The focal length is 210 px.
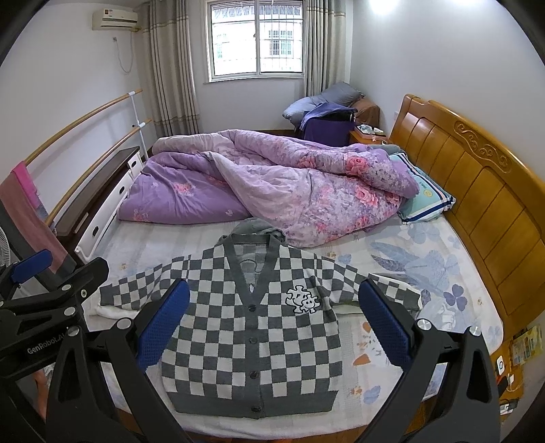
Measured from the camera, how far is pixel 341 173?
96.3 cm

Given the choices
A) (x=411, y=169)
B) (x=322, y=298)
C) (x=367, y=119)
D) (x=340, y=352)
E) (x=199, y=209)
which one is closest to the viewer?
(x=340, y=352)

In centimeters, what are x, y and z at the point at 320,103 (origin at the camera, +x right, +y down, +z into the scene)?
(57.4, -141.0, 214.4)

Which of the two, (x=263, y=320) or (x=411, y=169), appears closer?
(x=263, y=320)

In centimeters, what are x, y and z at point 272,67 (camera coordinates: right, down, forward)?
(0.7, -228.9, 248.9)

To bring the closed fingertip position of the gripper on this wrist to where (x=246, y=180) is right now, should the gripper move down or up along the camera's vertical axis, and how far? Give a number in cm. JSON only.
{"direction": "up", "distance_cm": 23.1}

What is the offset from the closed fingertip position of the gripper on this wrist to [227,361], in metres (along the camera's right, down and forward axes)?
(-0.131, 0.366, 0.383)

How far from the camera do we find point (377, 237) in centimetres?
90.5

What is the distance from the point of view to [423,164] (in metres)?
1.13

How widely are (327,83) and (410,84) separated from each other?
4.972 ft

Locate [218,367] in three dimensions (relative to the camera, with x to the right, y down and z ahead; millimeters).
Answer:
(-154, 418, 492)

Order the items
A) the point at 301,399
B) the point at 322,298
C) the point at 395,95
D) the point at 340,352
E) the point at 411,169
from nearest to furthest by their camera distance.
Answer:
the point at 301,399
the point at 340,352
the point at 322,298
the point at 411,169
the point at 395,95

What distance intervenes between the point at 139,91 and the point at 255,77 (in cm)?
164.3

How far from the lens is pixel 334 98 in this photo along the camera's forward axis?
2.11 metres

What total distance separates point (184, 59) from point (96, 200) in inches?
85.68

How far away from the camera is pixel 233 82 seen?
2531mm

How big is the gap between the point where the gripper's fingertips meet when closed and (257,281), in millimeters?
621

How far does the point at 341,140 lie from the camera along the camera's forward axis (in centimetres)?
201.0

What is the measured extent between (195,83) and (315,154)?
101.37 inches

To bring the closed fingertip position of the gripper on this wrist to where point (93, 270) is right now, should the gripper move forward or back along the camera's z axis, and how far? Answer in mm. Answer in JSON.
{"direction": "back", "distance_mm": 28}

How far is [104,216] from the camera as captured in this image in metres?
1.47

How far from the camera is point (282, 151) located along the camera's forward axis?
1.16 m

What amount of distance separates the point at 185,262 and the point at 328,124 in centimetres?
188.1

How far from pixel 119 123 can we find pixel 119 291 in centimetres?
237.4

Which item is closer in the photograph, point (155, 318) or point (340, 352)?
point (155, 318)

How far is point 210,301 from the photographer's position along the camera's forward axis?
0.66 m

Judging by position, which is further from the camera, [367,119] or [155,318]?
[367,119]
